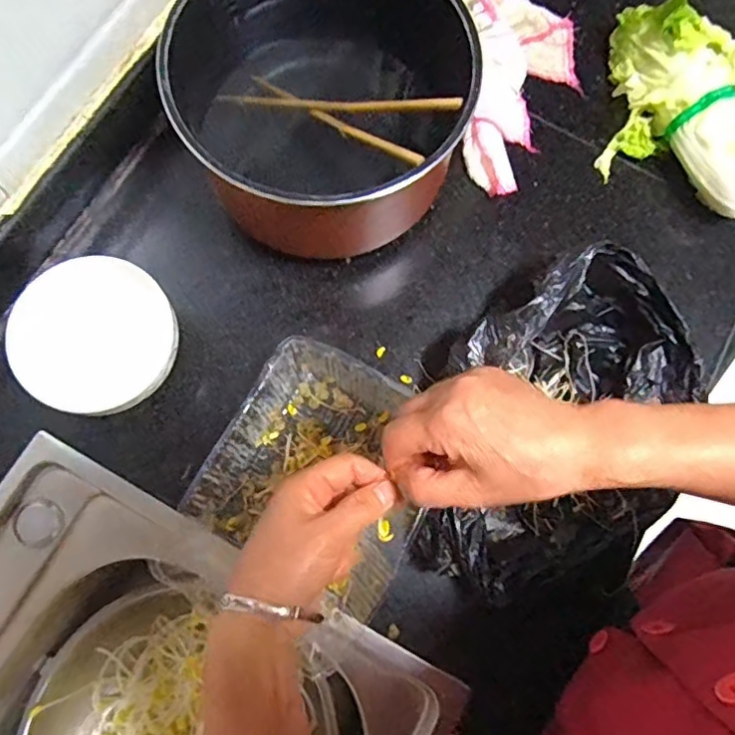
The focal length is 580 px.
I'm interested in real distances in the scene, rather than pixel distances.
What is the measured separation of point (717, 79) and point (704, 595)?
1.498ft

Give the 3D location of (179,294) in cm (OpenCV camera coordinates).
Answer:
(-17.3, -6.7, 53.7)

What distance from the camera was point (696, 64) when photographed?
53.7 cm

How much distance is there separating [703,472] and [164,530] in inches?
15.65

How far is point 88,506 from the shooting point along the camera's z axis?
49.2cm

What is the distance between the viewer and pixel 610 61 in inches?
23.47

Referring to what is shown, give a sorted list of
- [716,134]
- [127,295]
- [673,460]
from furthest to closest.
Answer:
1. [716,134]
2. [127,295]
3. [673,460]

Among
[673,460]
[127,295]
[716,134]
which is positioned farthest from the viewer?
[716,134]

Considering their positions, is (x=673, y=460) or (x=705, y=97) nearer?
(x=673, y=460)

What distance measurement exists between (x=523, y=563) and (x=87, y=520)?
1.189 ft

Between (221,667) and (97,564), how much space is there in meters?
0.257

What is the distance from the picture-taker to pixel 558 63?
0.598m

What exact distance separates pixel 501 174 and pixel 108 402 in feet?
1.316

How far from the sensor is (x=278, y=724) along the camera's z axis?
0.292 metres

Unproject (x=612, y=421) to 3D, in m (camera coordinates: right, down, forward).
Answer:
(0.128, 0.028, 0.303)

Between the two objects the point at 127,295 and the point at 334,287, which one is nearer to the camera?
the point at 127,295

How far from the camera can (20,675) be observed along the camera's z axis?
0.537 meters

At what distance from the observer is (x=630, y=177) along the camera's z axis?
0.574 meters

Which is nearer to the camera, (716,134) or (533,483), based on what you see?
(533,483)

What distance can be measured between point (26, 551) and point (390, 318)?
0.366 m

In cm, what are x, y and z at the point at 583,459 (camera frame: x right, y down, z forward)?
(11.0, 4.7, 29.8)

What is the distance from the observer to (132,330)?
0.462 metres

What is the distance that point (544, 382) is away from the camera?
0.515 m
